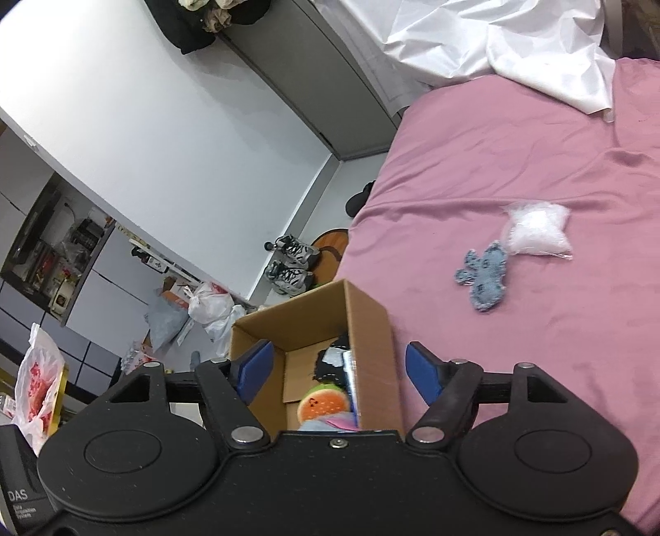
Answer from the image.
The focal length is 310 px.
> camera to the spot at (250, 202) distance pls
1.27 meters
> how much further back is the spot at (239, 254) compared to the spot at (288, 372)
0.90 meters
> How far away does the spot at (314, 23) sit from the point where this was shot?
0.87 meters
> Work out how far the spot at (416, 41) is from the camera's viewpoint.
0.46 meters
> Tell me the distance between the camera and the spot at (107, 299).
1.71 meters
> Quick one: depth of the spot at (121, 259)?
1.77 meters
